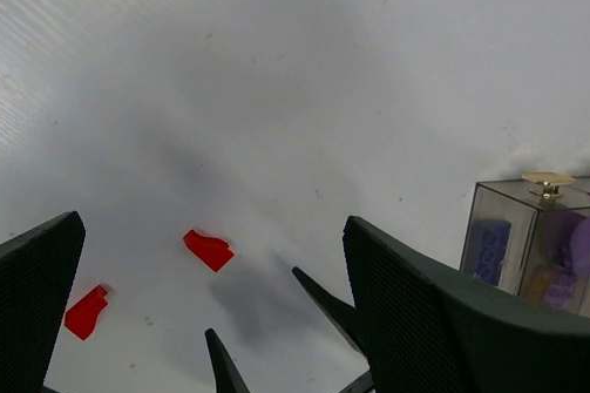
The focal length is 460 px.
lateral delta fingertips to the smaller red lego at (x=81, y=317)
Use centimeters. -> It's 9.5 cm left.
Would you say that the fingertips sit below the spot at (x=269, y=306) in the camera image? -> No.
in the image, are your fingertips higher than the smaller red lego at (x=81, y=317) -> Yes.
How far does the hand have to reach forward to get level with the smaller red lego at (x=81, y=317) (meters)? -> About 0.037 m.
